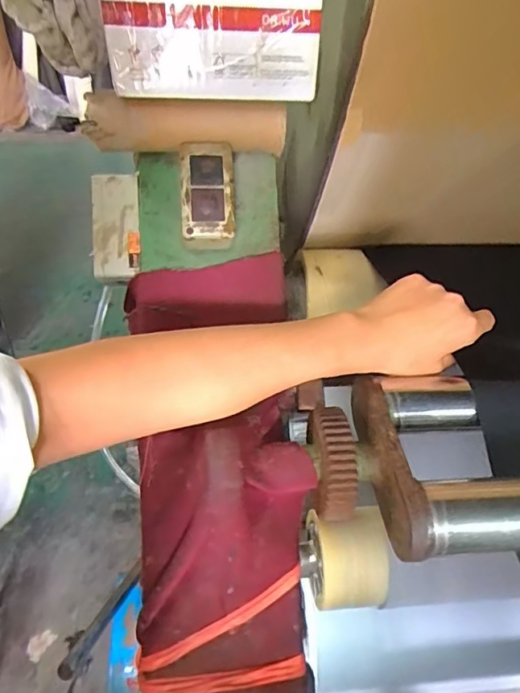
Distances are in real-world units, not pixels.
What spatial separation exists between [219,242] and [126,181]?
9.6 centimetres

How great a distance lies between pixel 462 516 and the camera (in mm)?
343

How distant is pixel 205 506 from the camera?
34.8 centimetres

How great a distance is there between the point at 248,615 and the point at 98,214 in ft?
1.144

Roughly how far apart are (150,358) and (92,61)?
0.225 meters

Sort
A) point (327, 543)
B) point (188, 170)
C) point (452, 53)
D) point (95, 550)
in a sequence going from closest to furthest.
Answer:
point (188, 170) → point (452, 53) → point (327, 543) → point (95, 550)

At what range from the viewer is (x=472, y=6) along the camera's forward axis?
0.448 m

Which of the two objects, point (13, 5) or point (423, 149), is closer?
point (13, 5)

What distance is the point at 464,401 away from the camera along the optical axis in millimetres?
423

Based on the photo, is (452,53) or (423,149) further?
(423,149)

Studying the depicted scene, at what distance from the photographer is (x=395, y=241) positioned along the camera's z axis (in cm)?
69.2

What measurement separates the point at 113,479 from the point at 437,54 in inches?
57.88

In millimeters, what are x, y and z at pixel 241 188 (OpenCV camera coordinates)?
(-16, -138, 449)

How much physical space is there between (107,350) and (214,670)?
253 mm

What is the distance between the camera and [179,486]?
1.234 feet

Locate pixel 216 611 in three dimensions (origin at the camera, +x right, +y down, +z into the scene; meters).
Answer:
(-0.032, 0.194, 0.378)

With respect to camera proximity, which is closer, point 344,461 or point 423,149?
point 344,461

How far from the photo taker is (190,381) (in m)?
0.358

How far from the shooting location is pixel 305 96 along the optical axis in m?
0.386

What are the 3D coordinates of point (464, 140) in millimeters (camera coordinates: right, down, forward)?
(226, -228, 570)

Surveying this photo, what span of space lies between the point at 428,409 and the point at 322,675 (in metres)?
0.537

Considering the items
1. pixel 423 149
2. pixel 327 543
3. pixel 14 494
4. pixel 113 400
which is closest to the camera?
pixel 14 494

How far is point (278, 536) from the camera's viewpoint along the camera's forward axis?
38.8 cm
